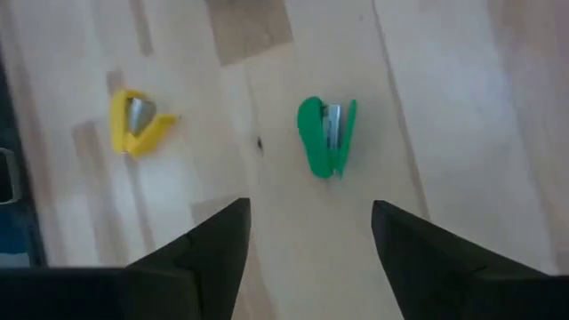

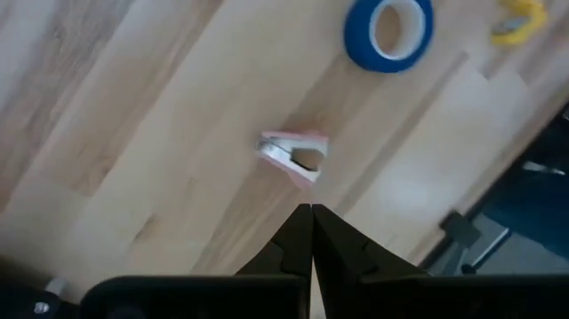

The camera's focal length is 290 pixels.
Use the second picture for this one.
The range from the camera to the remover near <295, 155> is 24.3 cm.
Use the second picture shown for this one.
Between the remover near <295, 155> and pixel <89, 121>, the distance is 15.6 cm.
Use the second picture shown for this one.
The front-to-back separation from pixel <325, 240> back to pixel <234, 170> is 16.4 cm.
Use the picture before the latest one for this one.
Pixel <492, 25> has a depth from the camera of 12.7 cm.
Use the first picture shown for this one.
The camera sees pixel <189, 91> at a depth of 17.9 cm.
